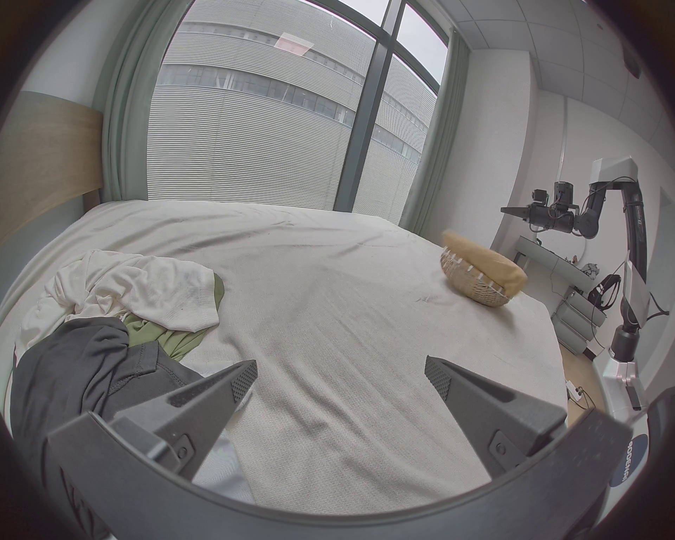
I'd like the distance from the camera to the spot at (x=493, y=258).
14.3 inches
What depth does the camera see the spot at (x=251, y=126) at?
33.0 inches
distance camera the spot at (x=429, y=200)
68.4 inches
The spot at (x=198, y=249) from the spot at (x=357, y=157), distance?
50.6 inches
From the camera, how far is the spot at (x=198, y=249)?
13.7 inches
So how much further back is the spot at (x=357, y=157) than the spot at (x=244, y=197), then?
8.7 inches
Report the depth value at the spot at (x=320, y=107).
38.6 inches
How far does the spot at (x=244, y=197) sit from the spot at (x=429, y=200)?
68.3 inches
